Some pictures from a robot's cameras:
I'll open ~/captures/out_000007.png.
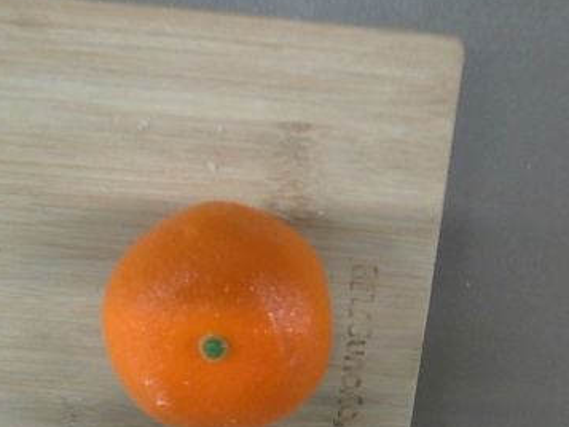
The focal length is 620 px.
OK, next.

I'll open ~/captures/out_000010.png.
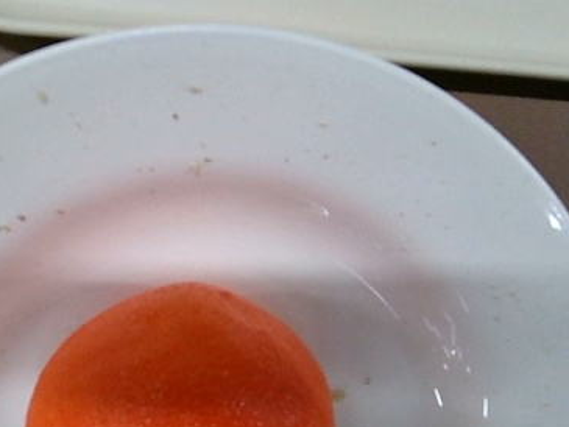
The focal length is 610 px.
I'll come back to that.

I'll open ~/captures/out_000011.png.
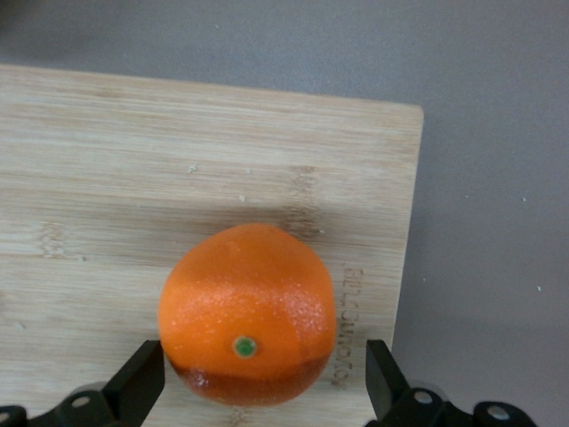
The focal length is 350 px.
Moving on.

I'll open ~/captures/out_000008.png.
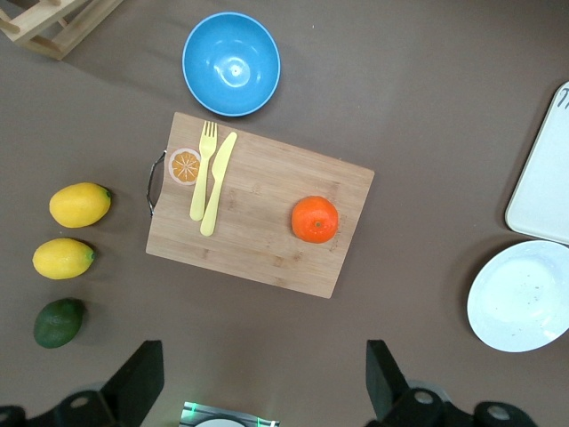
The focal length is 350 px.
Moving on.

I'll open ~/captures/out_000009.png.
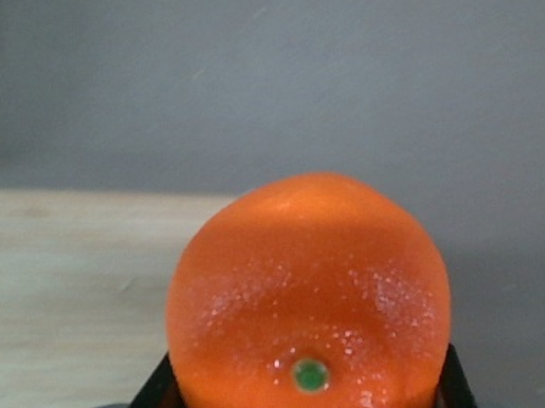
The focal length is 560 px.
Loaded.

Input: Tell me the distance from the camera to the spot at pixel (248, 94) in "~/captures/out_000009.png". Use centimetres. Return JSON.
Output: {"estimate_cm": 27}
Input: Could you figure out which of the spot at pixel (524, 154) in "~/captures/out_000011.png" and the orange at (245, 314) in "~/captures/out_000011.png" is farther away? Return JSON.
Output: {"estimate": "spot at pixel (524, 154) in \"~/captures/out_000011.png\""}
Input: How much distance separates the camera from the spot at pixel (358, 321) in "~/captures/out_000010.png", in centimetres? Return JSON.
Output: {"estimate_cm": 18}
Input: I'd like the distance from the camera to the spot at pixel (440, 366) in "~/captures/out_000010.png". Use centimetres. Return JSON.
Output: {"estimate_cm": 18}
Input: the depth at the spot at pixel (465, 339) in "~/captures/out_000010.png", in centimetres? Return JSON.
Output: {"estimate_cm": 17}
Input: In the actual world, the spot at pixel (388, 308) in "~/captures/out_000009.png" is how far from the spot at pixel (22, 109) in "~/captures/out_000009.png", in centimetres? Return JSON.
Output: {"estimate_cm": 22}
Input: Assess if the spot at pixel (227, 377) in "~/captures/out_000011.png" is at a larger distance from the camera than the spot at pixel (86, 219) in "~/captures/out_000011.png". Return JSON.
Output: {"estimate": false}
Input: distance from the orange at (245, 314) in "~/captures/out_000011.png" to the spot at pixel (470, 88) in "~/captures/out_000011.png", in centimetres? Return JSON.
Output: {"estimate_cm": 16}
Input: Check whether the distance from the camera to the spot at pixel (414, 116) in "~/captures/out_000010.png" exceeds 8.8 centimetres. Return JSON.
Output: {"estimate": true}
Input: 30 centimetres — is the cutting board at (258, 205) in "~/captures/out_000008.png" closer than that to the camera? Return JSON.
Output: {"estimate": false}
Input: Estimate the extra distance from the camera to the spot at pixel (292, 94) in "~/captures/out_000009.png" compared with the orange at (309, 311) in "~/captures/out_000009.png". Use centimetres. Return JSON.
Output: {"estimate_cm": 15}
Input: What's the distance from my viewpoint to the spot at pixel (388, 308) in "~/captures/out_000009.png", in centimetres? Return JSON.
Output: {"estimate_cm": 12}
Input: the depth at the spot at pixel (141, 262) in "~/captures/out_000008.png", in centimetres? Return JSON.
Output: {"estimate_cm": 59}
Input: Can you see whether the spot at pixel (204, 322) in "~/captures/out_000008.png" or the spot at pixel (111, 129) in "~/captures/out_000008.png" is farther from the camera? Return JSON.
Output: {"estimate": "spot at pixel (204, 322) in \"~/captures/out_000008.png\""}
